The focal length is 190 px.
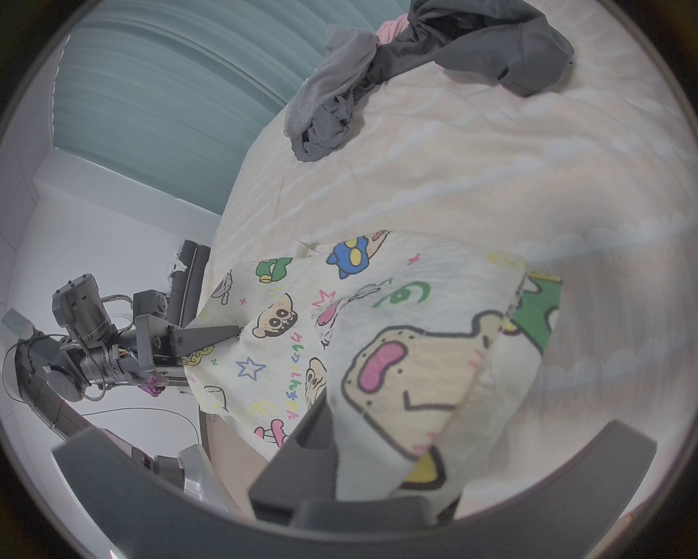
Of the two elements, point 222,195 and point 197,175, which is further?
point 222,195

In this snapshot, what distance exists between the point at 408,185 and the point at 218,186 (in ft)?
7.678

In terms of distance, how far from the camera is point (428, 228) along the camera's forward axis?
0.143 meters

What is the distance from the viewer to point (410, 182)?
6.46 inches

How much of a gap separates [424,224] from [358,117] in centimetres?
26.3

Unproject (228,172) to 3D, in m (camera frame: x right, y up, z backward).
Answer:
(-1.235, 1.098, -1.569)

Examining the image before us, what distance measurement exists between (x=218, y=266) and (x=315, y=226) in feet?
1.747

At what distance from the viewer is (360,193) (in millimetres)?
206

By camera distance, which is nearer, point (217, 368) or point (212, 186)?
point (217, 368)

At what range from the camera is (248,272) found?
217mm

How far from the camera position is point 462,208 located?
128mm

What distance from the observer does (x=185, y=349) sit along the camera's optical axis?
14.2 centimetres

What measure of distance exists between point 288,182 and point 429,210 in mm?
329

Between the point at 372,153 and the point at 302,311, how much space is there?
20.8 centimetres

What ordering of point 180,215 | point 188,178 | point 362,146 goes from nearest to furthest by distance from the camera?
point 362,146
point 188,178
point 180,215

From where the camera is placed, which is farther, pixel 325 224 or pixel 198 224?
pixel 198 224

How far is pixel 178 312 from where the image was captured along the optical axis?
1.546 metres

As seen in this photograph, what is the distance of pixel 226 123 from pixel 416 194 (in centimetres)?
181.8

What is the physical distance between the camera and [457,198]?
13.1 centimetres

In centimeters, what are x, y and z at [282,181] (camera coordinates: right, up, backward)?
(-15.2, 22.4, -38.7)

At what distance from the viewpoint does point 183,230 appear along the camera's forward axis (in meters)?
1.691

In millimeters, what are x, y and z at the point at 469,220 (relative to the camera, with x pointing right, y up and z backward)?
(90, 44, -123)

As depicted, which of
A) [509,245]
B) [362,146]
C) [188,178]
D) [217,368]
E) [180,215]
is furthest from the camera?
[180,215]
